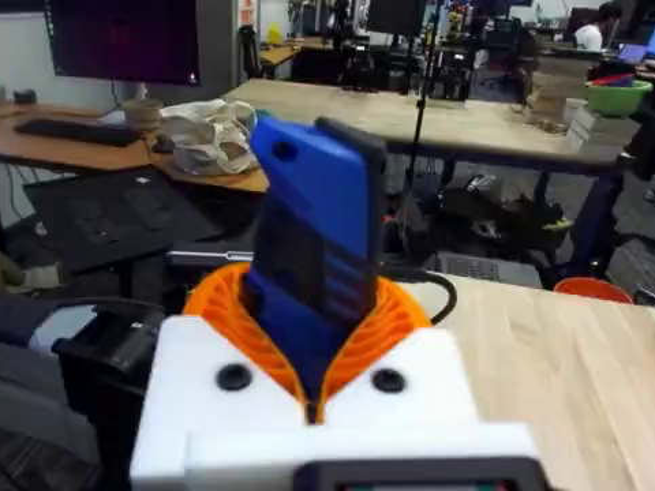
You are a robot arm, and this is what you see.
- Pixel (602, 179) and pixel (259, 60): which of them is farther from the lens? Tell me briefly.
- I think pixel (259, 60).
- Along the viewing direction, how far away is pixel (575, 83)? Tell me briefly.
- Roughly 2.2 meters.
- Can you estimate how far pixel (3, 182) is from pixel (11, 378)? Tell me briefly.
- Around 2.1 meters.
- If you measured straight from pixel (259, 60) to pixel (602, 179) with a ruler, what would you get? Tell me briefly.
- 2.0 meters
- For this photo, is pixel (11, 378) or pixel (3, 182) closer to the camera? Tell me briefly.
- Looks like pixel (11, 378).
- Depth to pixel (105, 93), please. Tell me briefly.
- It's roughly 2.6 meters from the lens.
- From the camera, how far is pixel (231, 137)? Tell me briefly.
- Around 1.4 meters.
